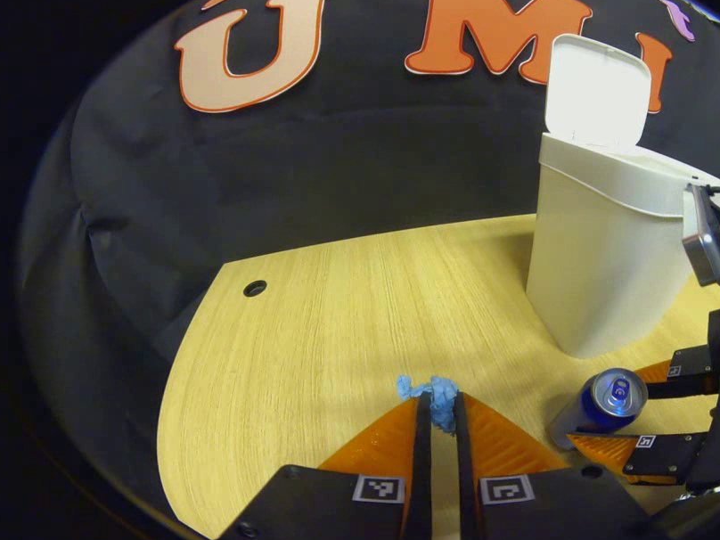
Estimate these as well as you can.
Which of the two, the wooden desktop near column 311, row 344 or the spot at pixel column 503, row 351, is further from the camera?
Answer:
I think the wooden desktop near column 311, row 344.
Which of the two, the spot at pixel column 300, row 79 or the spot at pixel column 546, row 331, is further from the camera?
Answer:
I think the spot at pixel column 300, row 79.
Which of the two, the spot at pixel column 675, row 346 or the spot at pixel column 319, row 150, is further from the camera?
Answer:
I think the spot at pixel column 319, row 150.
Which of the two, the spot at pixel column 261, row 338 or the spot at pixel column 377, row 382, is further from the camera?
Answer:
I think the spot at pixel column 261, row 338.
